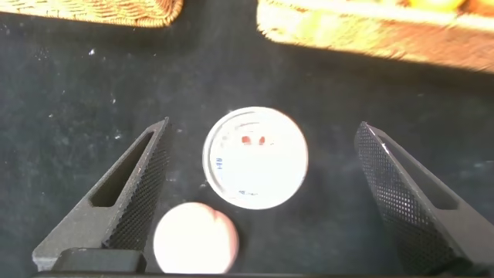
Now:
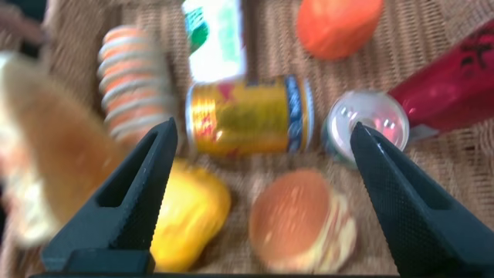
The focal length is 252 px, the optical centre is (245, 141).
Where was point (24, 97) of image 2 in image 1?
out of view
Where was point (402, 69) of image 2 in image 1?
out of view
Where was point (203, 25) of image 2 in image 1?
out of view
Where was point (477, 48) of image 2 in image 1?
out of view
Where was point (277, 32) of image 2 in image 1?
out of view
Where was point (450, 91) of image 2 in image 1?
out of view
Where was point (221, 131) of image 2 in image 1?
out of view
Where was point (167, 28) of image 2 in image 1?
out of view
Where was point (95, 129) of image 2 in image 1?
out of view
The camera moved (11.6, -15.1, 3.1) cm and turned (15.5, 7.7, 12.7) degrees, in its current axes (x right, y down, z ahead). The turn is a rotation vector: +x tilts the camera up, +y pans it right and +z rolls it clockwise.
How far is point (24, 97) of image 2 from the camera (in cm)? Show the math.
Same point in image 1: out of view, so can't triangulate
Depth by eye ≈ 12.3 cm
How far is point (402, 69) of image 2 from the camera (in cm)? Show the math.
Same point in image 1: out of view, so can't triangulate
Depth by eye ≈ 26.5 cm
